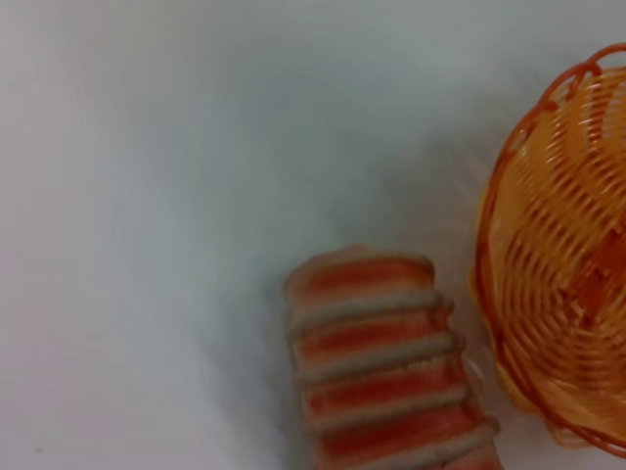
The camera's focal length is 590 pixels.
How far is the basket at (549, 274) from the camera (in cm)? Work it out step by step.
Physical span ≈ 12.5 cm
Opposite edges: (548, 88), (548, 426)
Span in the image = 426 - 88 = 338 px
Distance from the camera = focal length · physical span / span in the image = 590 · 12.5 / 338 = 21.8 cm
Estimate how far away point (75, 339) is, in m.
0.201
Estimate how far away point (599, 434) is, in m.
0.183
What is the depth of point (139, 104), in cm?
23.7
